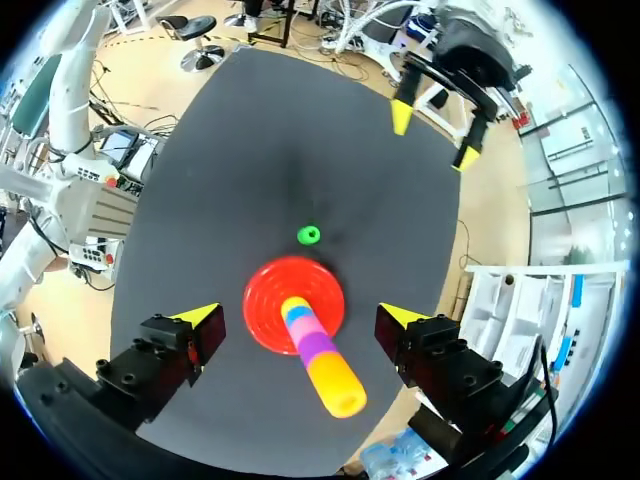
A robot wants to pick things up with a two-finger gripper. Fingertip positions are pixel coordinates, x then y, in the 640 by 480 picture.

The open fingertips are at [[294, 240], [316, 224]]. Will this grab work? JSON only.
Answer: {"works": true}

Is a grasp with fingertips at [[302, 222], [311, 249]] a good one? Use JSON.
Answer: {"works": true}

